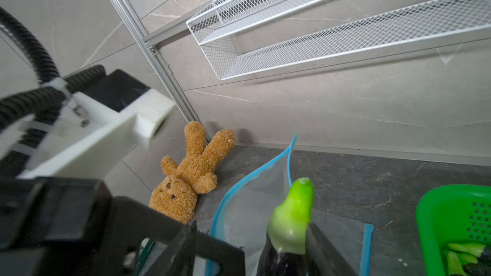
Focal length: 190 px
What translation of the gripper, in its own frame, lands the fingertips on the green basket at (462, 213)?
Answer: Right by 303 mm / down by 138 mm / forward by 128 mm.
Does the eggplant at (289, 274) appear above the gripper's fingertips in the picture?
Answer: No.
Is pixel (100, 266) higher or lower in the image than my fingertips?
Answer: Lower.
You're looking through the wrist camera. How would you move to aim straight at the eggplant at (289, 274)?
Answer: Right by 17 mm / down by 11 mm.
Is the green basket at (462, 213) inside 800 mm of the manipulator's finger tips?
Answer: Yes.
